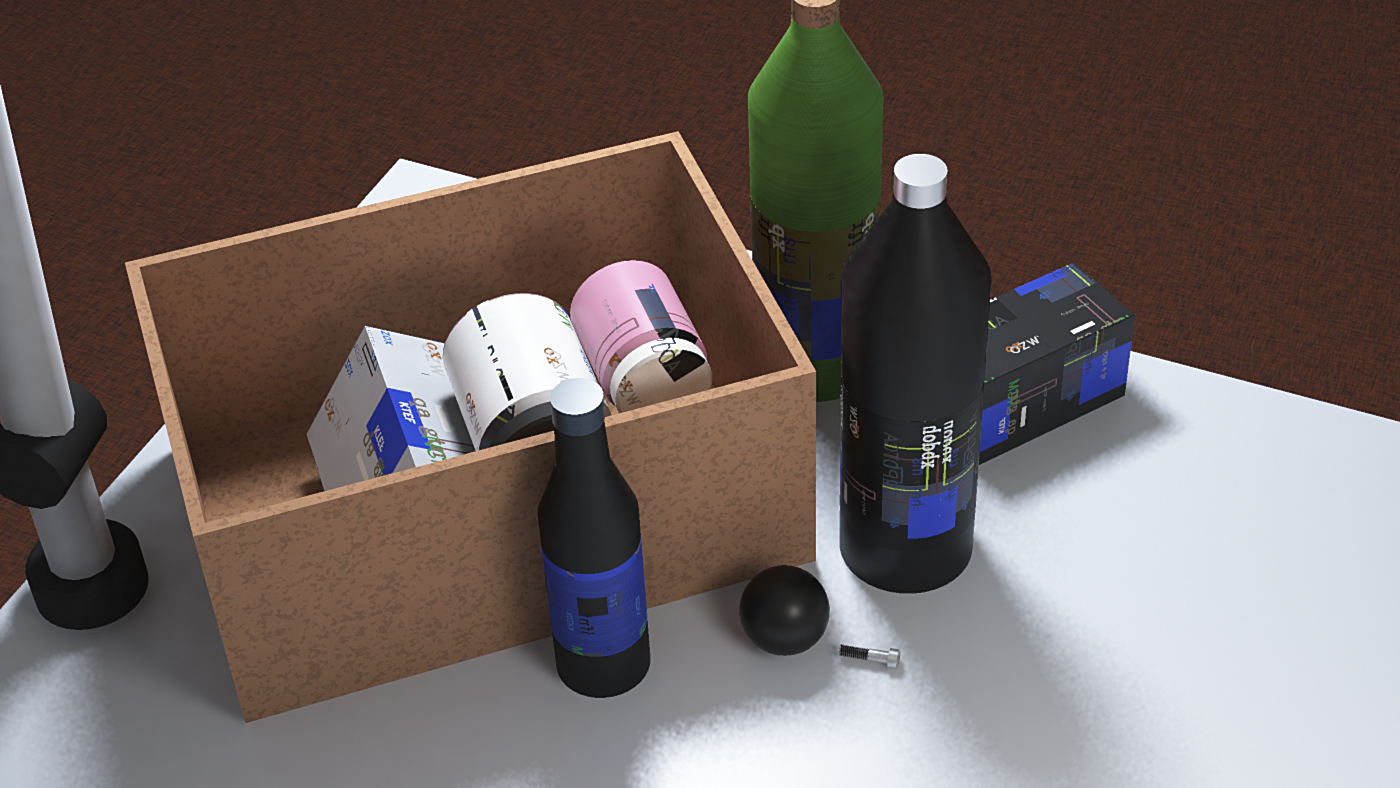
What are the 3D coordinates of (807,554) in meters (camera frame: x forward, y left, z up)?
(1.469, -0.070, -0.105)

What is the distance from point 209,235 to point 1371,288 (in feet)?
4.703

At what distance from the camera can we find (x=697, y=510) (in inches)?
55.33

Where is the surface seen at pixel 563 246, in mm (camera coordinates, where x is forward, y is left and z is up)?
(1562, 95, 103)

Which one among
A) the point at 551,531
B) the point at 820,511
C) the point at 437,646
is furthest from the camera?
the point at 820,511

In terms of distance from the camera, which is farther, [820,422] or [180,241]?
[180,241]

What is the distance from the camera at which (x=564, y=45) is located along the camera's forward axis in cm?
311.4

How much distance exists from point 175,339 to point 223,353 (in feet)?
0.118

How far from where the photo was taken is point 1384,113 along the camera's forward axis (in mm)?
2934

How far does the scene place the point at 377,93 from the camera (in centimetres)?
304.7

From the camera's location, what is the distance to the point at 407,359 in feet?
4.839

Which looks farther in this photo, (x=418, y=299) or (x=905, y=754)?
(x=418, y=299)

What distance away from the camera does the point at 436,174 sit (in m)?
1.793

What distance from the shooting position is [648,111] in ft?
9.827

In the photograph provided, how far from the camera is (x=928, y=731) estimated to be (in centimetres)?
137.1

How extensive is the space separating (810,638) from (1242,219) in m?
1.566

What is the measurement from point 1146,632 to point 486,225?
1.689ft

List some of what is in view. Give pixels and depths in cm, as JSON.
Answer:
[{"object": "bottle", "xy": [813, 176], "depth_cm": 144.8}]
